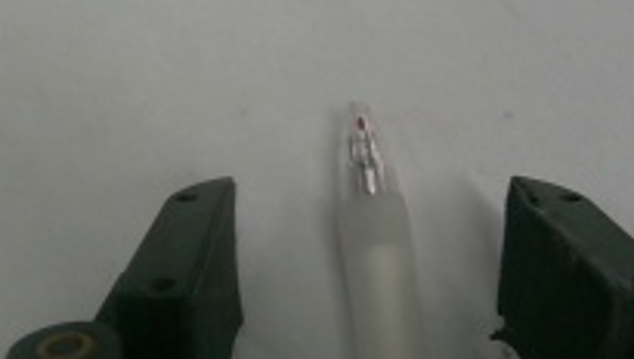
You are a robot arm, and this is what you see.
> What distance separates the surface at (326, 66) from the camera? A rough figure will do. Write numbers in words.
one hundred twenty millimetres
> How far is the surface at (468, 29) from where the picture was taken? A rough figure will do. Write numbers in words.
one hundred twenty-one millimetres
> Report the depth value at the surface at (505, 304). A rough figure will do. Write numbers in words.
one hundred five millimetres
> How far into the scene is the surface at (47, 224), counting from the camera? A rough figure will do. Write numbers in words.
one hundred fifteen millimetres
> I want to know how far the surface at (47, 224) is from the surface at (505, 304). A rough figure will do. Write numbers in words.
seventy-eight millimetres
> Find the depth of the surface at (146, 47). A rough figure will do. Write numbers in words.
one hundred twenty-one millimetres
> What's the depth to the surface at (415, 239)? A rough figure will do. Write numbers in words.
one hundred fifteen millimetres
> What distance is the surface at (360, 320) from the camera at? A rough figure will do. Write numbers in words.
one hundred ten millimetres
